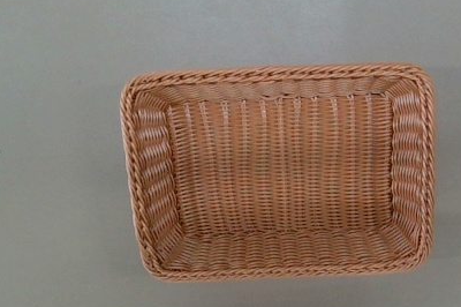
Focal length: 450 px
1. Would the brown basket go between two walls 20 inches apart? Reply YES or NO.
YES
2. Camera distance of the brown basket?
21.9 inches
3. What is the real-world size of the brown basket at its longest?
13.3 inches
